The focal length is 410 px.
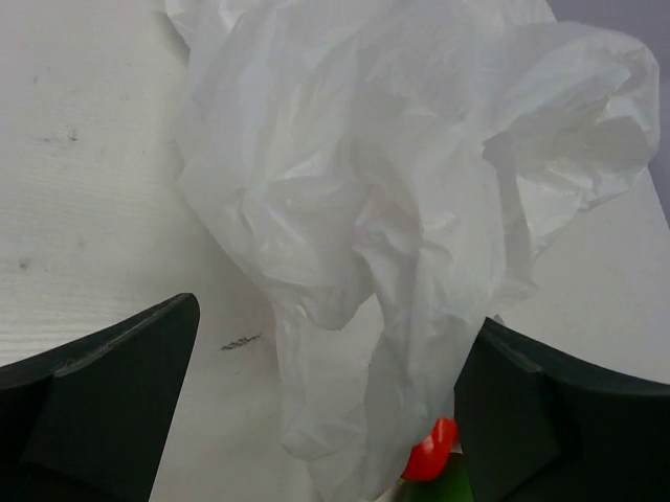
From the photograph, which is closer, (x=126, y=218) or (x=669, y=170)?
(x=126, y=218)

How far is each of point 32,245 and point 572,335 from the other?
49.3cm

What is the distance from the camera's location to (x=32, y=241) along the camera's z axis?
0.761ft

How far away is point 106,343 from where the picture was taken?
0.317 feet

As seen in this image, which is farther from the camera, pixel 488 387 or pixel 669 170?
pixel 669 170

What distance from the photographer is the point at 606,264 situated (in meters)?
0.530

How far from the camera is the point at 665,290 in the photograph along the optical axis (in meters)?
0.586

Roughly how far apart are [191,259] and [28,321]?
0.094 m

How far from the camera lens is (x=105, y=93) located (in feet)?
0.925

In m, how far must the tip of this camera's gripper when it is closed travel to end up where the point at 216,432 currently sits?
0.147

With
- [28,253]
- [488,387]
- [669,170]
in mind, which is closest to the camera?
[488,387]

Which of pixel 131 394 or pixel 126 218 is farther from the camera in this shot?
pixel 126 218

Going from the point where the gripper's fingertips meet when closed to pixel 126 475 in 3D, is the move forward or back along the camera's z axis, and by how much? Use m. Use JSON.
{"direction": "back", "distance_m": 0.051}

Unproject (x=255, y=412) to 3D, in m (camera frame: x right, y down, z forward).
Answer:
(-0.048, 0.100, 0.262)

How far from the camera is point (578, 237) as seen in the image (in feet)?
1.707

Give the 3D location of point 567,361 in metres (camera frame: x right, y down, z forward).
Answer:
(0.049, 0.021, 0.083)

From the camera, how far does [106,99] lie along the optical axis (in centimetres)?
28.1

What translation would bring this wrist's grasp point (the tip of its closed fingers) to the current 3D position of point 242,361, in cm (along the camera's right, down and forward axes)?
(-5.3, 5.2, 12.0)

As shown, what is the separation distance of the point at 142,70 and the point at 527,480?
338 mm

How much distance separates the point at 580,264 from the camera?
1.640ft

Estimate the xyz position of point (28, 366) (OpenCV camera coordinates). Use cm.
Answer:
(-6.2, 2.2, 8.3)

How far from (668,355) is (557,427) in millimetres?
620

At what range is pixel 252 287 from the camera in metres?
0.287

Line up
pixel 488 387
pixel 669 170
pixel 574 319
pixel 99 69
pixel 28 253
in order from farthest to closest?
pixel 669 170
pixel 574 319
pixel 99 69
pixel 28 253
pixel 488 387

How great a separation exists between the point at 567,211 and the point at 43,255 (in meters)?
0.363

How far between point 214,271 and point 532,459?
9.12 inches

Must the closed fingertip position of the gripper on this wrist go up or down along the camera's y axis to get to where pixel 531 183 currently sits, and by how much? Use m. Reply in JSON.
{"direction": "up", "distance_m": 0.075}
